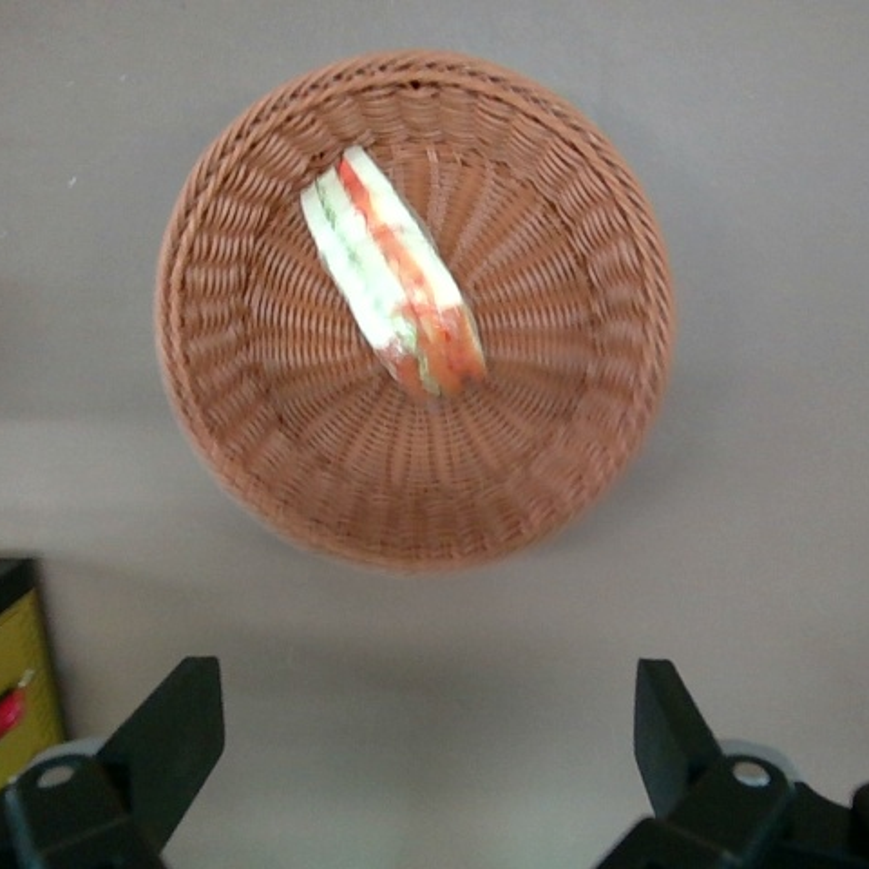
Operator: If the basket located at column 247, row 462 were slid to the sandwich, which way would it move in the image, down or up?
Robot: Up
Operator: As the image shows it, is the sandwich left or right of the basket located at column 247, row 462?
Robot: Right
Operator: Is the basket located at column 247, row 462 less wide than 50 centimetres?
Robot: Yes
